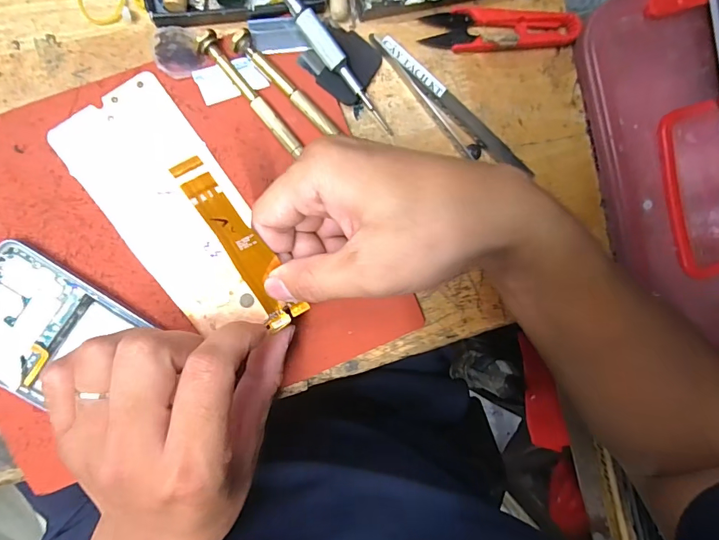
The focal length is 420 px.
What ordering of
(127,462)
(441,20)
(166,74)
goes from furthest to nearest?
1. (441,20)
2. (166,74)
3. (127,462)

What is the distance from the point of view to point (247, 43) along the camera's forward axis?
23.7 centimetres

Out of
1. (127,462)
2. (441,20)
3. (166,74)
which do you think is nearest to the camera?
(127,462)

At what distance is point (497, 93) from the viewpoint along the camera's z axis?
27.5 cm

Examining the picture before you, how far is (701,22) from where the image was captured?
324 millimetres

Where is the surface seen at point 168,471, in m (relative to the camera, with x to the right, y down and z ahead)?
(-0.076, 0.081, 0.165)

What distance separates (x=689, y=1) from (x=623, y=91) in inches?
2.94

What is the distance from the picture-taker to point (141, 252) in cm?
24.7

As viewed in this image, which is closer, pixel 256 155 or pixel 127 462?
pixel 127 462

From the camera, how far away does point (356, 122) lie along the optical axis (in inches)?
10.37

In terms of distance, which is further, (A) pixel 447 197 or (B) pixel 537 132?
(B) pixel 537 132

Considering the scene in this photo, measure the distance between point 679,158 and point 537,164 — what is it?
0.14m

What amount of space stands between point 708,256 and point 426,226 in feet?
0.99

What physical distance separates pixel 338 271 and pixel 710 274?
33.2 centimetres

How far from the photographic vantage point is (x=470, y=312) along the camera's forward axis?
28.3cm

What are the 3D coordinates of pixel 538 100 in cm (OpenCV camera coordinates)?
(11.8, -11.1, 27.9)

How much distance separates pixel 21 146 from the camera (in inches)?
9.13

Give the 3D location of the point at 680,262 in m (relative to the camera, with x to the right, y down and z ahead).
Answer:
(0.261, -0.005, 0.337)

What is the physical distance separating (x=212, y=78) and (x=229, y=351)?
0.524 ft

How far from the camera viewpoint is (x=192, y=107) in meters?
0.24

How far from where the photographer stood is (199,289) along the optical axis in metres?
0.25

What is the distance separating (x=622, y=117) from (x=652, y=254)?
111 millimetres

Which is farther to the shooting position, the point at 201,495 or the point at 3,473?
the point at 3,473
